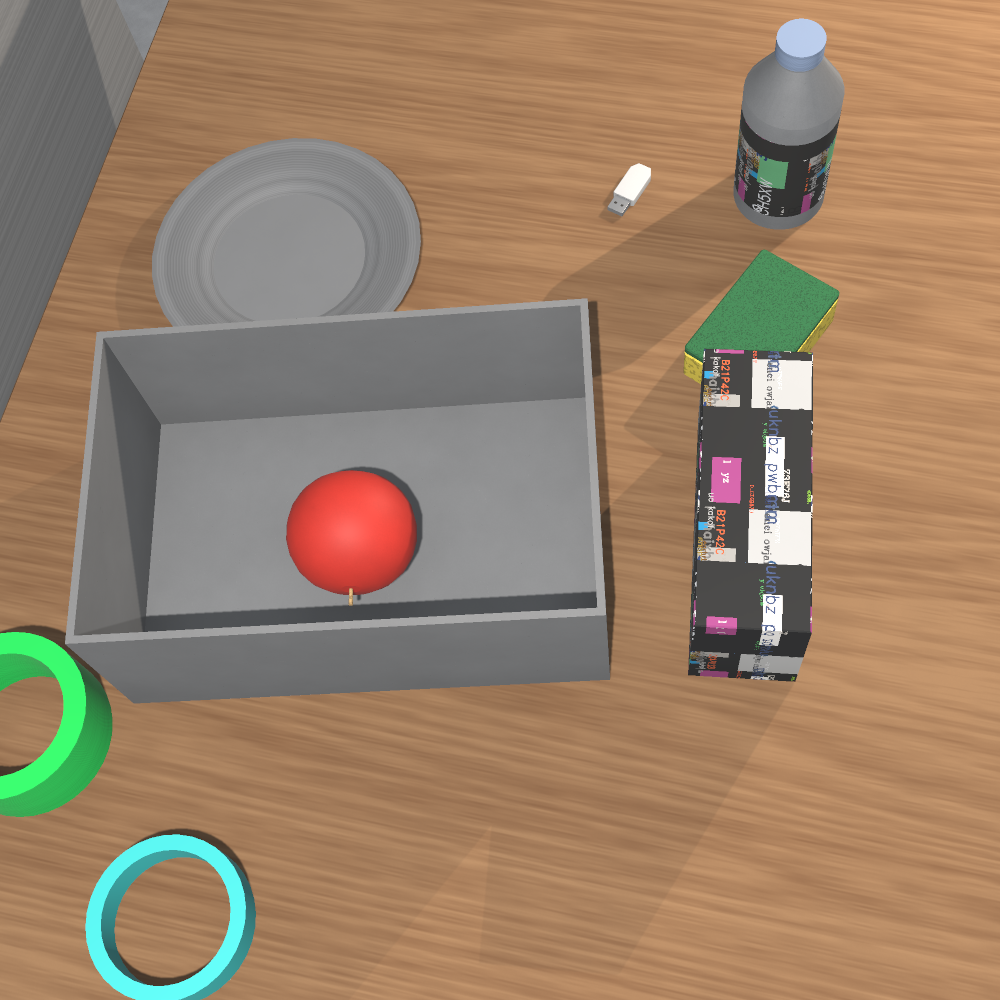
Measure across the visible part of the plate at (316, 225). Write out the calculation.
Real size ≈ 18.8 cm
Opposite edges: (156, 237), (417, 219)
Size in the image = √((417 − 156)² + (237 − 219)²) = 262 px
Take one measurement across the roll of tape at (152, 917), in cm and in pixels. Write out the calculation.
Real size ≈ 9.7 cm
Opposite edges: (86, 917), (255, 917)
Size in the image = 255 − 86 = 169 px
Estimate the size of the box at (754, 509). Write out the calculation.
Real size ≈ 19.7 cm
Opposite edges: (748, 678), (761, 351)
Size in the image = √((761 − 748)² + (678 − 351)²) = 327 px
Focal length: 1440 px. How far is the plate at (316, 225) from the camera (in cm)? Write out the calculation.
Distance = focal length × real size / size in the image = 1440 × 18.8 / 262 = 103.3 cm
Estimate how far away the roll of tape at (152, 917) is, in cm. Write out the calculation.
Distance = focal length × real size / size in the image = 1440 × 9.7 / 169 = 82.7 cm
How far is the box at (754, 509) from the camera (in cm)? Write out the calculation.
Distance = focal length × real size / size in the image = 1440 × 19.7 / 327 = 86.8 cm
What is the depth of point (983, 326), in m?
0.966
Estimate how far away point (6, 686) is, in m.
0.922
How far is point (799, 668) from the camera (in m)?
0.854
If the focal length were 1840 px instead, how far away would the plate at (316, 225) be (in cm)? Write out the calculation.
Distance = focal length × real size / size in the image = 1840 × 18.8 / 262 = 132.0 cm
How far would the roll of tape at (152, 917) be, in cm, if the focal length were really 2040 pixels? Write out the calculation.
Distance = focal length × real size / size in the image = 2040 × 9.7 / 169 = 117.1 cm
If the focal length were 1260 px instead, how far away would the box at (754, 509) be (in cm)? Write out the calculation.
Distance = focal length × real size / size in the image = 1260 × 19.7 / 327 = 75.9 cm
